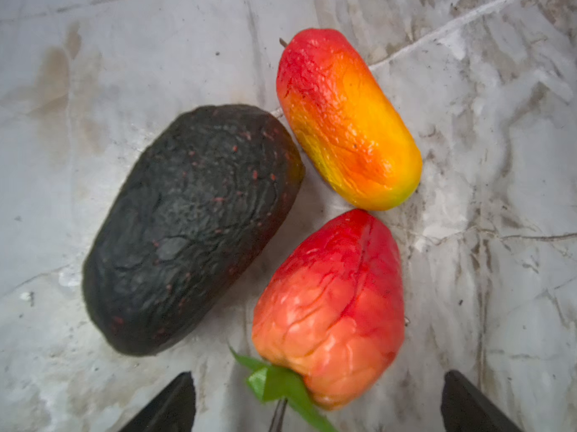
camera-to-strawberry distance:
8.6 cm.
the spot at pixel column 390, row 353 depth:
9.1 cm.
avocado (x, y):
column 189, row 229
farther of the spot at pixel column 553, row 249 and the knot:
Knot not visible.
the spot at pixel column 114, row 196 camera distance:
13.1 cm.
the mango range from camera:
11.0 cm.
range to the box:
Not in this picture.
